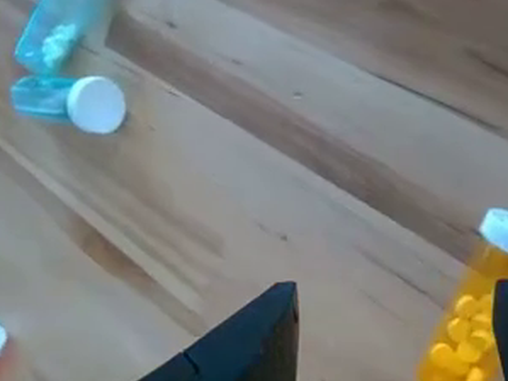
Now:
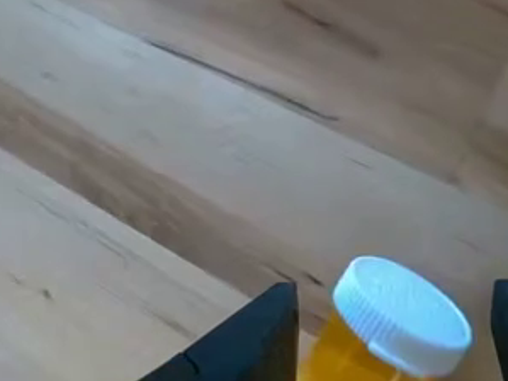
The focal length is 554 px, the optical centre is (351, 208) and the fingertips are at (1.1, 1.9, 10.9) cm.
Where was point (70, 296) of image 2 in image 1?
[302, 240]
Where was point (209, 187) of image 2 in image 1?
[408, 170]
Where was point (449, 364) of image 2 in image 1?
out of view
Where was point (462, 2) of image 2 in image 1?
out of view
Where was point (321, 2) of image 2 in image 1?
[495, 53]
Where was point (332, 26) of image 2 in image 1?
[500, 68]
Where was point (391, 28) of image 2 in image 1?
out of view
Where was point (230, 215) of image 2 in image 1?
[422, 189]
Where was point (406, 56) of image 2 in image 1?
out of view
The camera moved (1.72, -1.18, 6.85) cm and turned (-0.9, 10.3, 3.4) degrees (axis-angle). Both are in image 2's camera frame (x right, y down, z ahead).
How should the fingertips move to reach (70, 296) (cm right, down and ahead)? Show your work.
In image 1: (302, 240)
Lens distortion: small
Without the rotation = (302, 240) rotated by (0.9, -10.3, -3.4) degrees = (201, 238)
Parallax in x = 201 - 70 = 131 px
Pixels from centre = 201 - 351 = -150 px
Depth = (focal length × move right - pixels from centre × move ahead) / parallax = (554 × 1.72 - (-150) × 6.85) / 131 = (952.88 - (-1027.5)) / 131 = 1980.38 / 131 = 15.1 cm
Right of the camera = (x - centre x) × depth / focal length = (70 - 351) × 15.1 / 554 = -7.7 cm
Down from the camera = (y - centre y) × depth / focal length = (296 - 208) × 15.1 / 554 = 2.4 cm
Offset = (right, down, depth) - fingertips = (-7.7, 2.4, 15.1) - (1.1, 1.9, 10.9) = (-8.8, 0.5, 4.2) cm
Between the fingers? no
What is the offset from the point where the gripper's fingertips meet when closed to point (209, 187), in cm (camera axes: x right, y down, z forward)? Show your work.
In image 1: (408, 170)
Lens distortion: small
Without the rotation = (408, 170) rotated by (0.9, -10.3, -3.4) degrees = (306, 161)
Parallax in x = 306 - 209 = 97 px
Pixels from centre = 306 - 351 = -45 px
Depth = (focal length × move right - pixels from centre × move ahead) / parallax = (554 × 1.72 - (-45) × 6.85) / 97 = (952.88 - (-308.25)) / 97 = 1261.13 / 97 = 13.0 cm
Right of the camera = (x - centre x) × depth / focal length = (209 - 351) × 13.0 / 554 = -3.3 cm
Down from the camera = (y - centre y) × depth / focal length = (187 - 208) × 13.0 / 554 = -0.5 cm
Offset = (right, down, depth) - fingertips = (-3.3, -0.5, 13.0) - (1.1, 1.9, 10.9) = (-4.4, -2.4, 2.1) cm
Between the fingers? no
